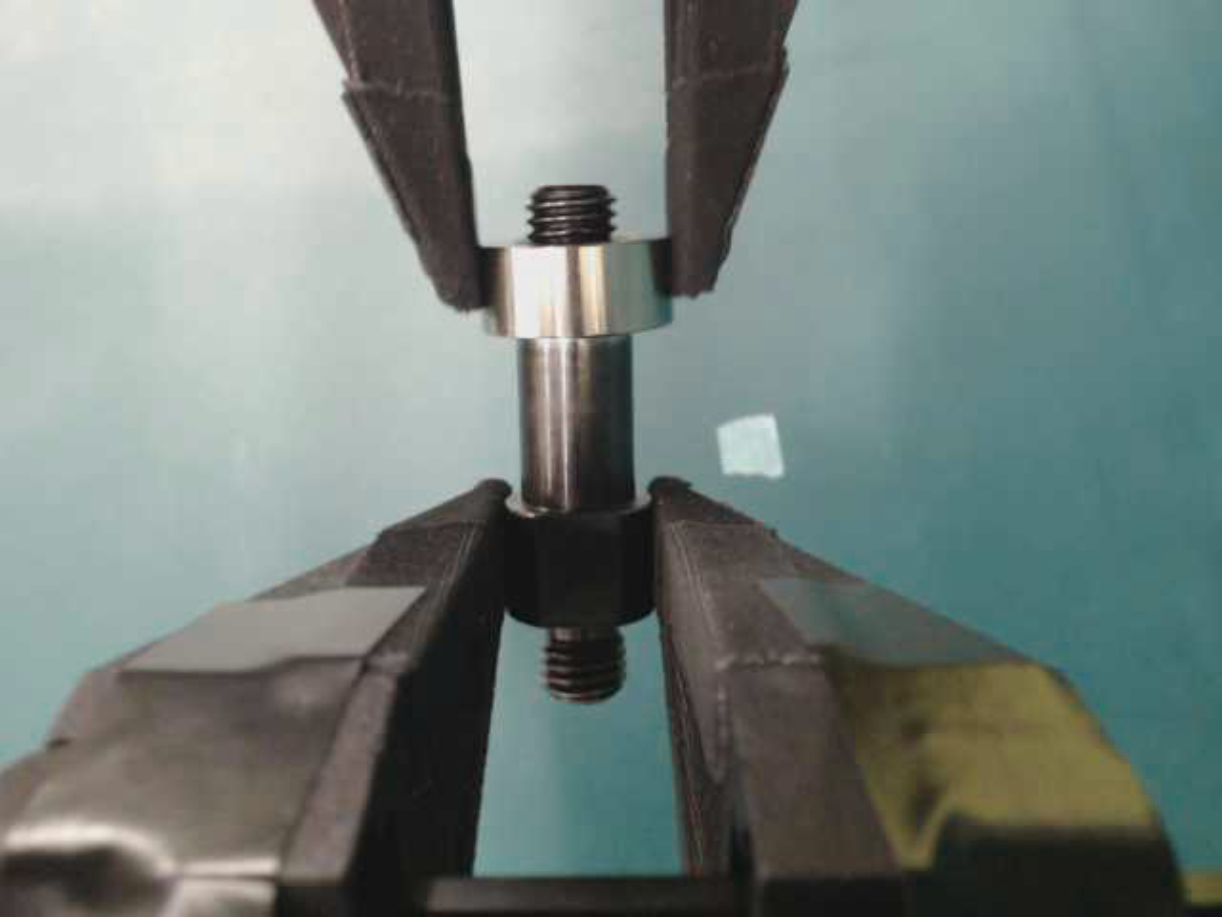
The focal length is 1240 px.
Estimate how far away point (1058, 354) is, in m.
0.24
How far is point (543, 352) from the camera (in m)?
0.15
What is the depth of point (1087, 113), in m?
0.25
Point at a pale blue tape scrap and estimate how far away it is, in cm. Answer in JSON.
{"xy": [749, 446], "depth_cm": 23.6}
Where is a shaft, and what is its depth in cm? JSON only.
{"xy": [575, 409], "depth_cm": 15.1}
